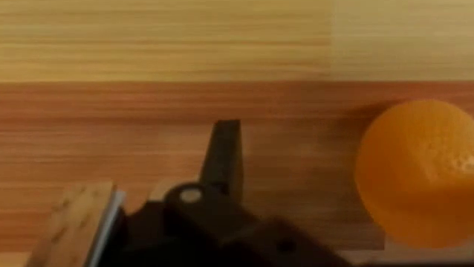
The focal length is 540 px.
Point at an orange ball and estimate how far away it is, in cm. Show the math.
Pixel: (428, 169)
Endpoints: (394, 105), (461, 241)
Size in pixels = √((461 - 394)² + (241 - 105)²) = 152 px
Real size ≈ 4.4 cm
Distance from the camera = focal length · real size / size in pixels = 540 · 4.4 / 152 = 15.6 cm
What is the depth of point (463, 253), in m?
0.195
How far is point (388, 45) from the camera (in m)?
0.176
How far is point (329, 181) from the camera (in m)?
0.188
